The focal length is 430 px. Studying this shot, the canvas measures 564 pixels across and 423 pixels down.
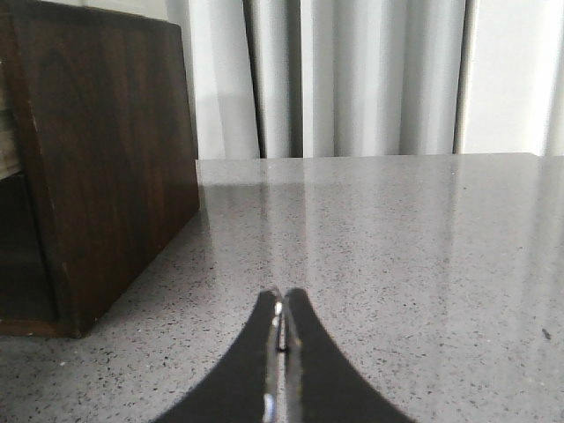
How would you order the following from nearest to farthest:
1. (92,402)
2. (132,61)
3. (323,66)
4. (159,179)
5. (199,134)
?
(92,402) < (132,61) < (159,179) < (323,66) < (199,134)

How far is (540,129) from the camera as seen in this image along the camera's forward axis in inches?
27.01

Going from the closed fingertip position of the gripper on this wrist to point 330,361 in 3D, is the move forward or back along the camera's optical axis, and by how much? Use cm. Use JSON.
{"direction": "back", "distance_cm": 3.8}

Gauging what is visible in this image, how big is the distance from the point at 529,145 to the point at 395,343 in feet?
1.898

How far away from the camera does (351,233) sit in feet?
1.432

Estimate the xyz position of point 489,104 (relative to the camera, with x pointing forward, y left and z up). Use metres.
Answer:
(0.703, -0.330, 0.158)

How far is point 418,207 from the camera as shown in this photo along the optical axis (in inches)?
19.59

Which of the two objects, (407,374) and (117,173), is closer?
(407,374)

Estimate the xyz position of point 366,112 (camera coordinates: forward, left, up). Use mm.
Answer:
(738, -138, 154)

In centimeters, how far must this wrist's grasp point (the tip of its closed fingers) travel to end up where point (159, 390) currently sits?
16.1

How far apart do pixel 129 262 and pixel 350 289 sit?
176mm

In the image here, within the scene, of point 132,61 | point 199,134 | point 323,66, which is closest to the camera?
point 132,61

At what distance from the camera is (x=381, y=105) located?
72.3 centimetres

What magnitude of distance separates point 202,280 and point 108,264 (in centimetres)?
7.4

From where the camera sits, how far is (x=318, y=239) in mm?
426

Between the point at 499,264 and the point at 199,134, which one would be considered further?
the point at 199,134

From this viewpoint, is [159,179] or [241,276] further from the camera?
[159,179]

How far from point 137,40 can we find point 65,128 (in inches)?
5.01

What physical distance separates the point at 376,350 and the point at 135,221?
0.696ft

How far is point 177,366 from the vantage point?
0.852ft

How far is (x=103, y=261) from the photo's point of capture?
307mm

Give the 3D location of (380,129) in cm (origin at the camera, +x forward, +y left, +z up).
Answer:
(74.0, -16.3, 12.4)

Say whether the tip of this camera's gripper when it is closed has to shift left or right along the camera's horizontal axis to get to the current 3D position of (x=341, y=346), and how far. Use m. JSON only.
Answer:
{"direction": "right", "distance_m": 0.034}

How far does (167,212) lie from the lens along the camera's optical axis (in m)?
0.419

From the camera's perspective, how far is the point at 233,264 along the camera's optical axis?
38.1 cm

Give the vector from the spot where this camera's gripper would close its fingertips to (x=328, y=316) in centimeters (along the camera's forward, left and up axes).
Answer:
(18.3, -2.9, -4.8)
